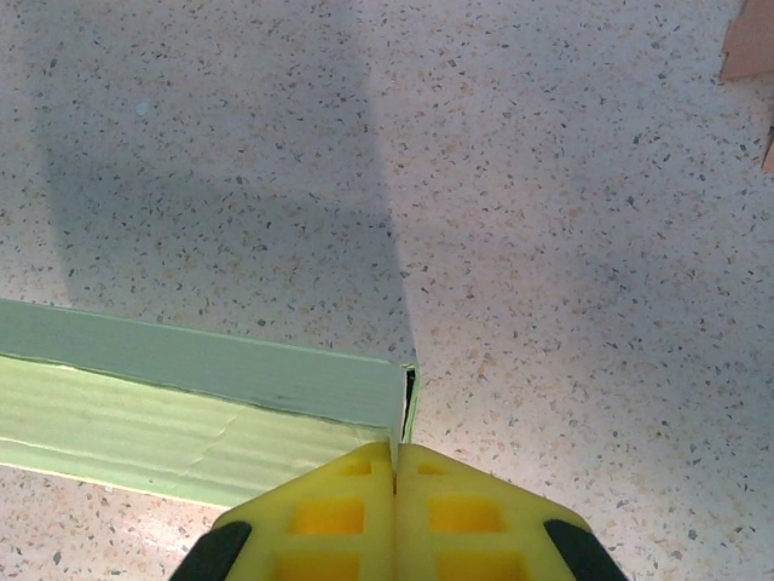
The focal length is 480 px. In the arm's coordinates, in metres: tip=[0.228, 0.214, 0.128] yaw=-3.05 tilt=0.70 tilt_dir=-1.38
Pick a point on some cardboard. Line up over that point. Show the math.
Cardboard: pixel (208, 418)
Where the gripper would land: (417, 438)
Error right in the image ≈ -0.042 m
Error up in the image ≈ 0.010 m
Image right, in the arm's axes = (cos(yaw), sin(yaw)) = (cos(-3.05), sin(-3.05)) = (-0.996, -0.091)
Image up, in the arm's axes = (-sin(yaw), cos(yaw)) = (0.091, -0.996)
Move = error right * image right + error up * image up = -0.042 * (-0.996, -0.091) + 0.010 * (0.091, -0.996) = (0.043, -0.006) m
Target = tip + move = (0.228, 0.214) + (0.043, -0.006) = (0.271, 0.208) m
Distance to move = sqrt(0.043^2 + (-0.006)^2) = 0.043 m
Lined up already (within 0.02 m)? 0.043 >= 0.02, so no
